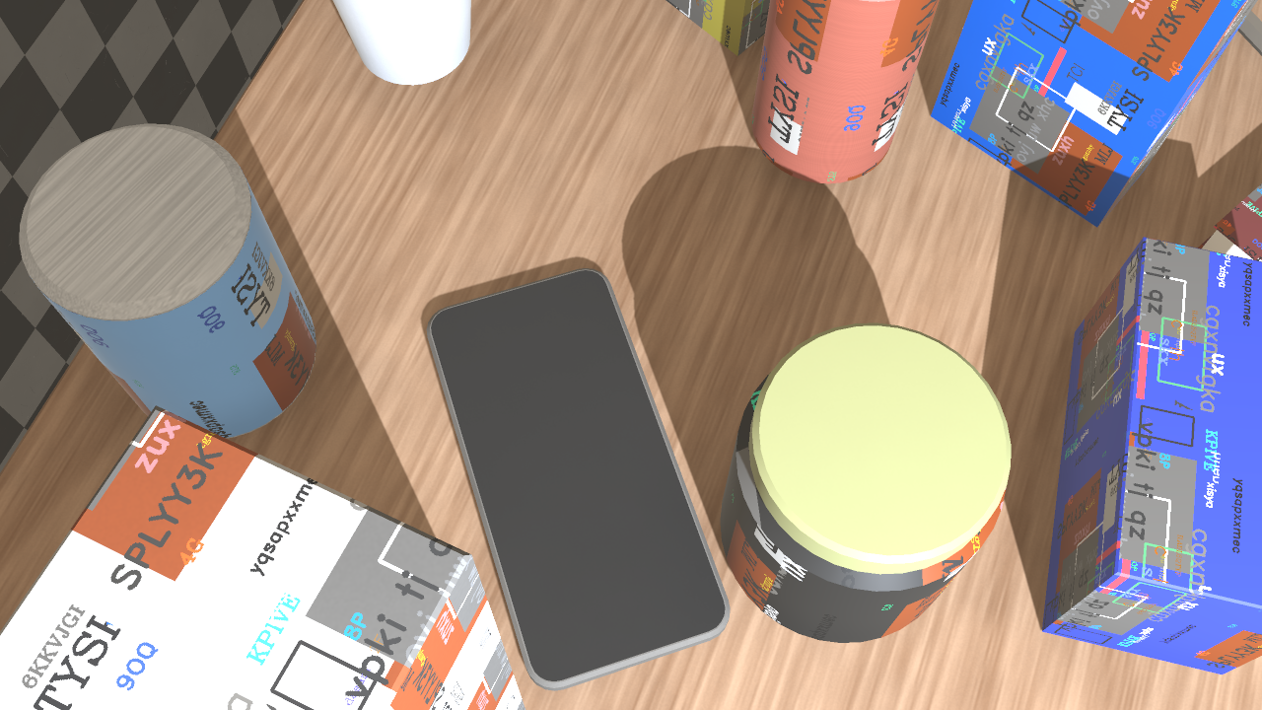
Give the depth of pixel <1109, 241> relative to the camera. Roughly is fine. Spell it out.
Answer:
Fifty-four centimetres.
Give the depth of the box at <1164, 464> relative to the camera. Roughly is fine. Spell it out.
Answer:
Forty-two centimetres.
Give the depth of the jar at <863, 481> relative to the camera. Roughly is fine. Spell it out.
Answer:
Thirty-nine centimetres.
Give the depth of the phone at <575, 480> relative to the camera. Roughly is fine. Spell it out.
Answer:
Forty-nine centimetres.
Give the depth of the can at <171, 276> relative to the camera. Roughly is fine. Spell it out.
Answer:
Forty-one centimetres.
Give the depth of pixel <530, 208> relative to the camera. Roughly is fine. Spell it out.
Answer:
Fifty-five centimetres.
